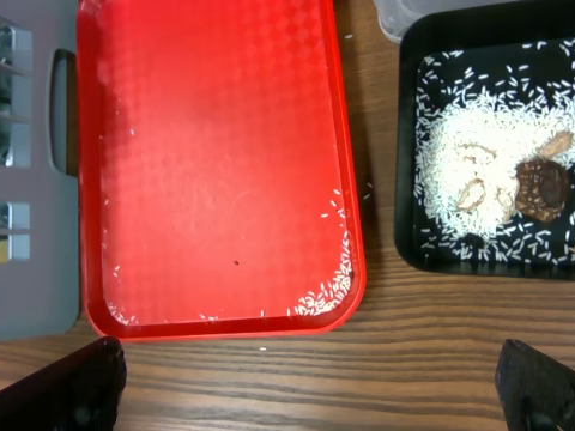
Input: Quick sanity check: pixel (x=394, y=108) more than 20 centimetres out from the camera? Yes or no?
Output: Yes.
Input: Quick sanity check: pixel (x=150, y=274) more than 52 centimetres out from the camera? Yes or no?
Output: No.
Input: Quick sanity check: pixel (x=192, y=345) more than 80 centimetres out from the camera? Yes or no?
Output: No.
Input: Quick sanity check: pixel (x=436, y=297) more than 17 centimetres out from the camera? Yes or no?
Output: Yes.
